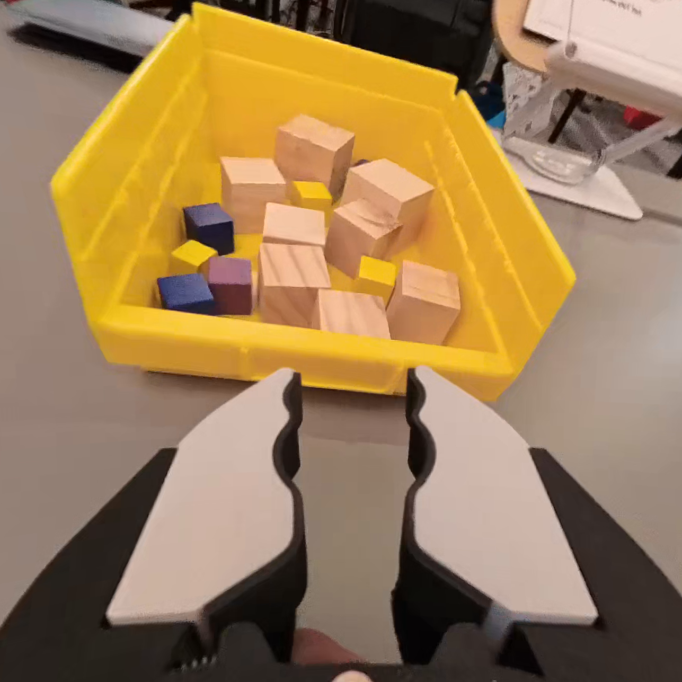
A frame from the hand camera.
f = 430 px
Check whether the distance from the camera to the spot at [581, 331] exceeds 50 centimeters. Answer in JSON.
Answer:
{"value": false}
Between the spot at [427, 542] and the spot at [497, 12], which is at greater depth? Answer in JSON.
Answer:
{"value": "spot at [497, 12]"}
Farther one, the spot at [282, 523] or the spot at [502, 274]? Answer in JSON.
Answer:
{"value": "spot at [502, 274]"}
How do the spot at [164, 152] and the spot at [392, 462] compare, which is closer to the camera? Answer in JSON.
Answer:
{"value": "spot at [392, 462]"}
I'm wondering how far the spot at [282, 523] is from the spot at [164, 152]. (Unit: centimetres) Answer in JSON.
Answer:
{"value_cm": 26.4}
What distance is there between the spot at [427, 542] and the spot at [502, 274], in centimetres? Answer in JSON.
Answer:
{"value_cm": 20.9}
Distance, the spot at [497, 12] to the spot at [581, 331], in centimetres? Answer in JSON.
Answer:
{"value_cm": 30.5}
